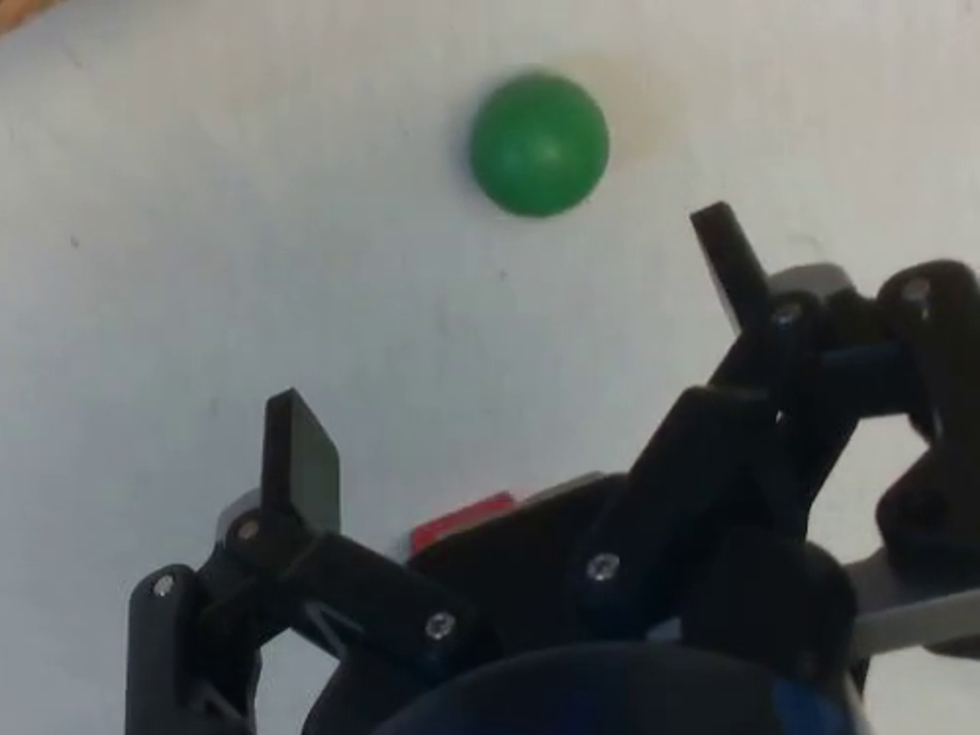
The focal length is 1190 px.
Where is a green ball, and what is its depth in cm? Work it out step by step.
Position in the image: (538, 140)
Endpoints: (487, 94), (588, 195)
Apparent span = sqrt((588 - 487)^2 + (195 - 94)^2) = 143 px
True span ≈ 4.4 cm
Distance from the camera = focal length * true span / apparent span = 1190 * 4.4 / 143 = 36.6 cm
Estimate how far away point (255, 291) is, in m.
0.442
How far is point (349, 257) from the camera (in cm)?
43.2
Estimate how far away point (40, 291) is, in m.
0.445
